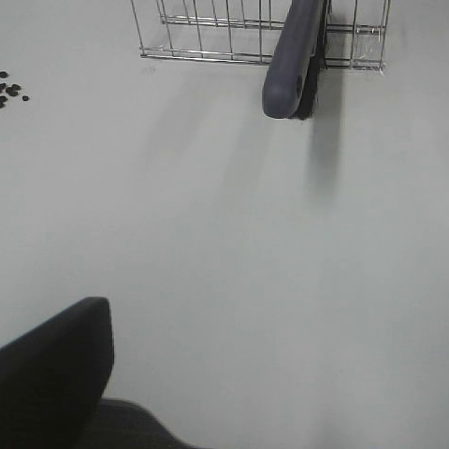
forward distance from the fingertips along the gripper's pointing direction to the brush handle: 25.6 centimeters
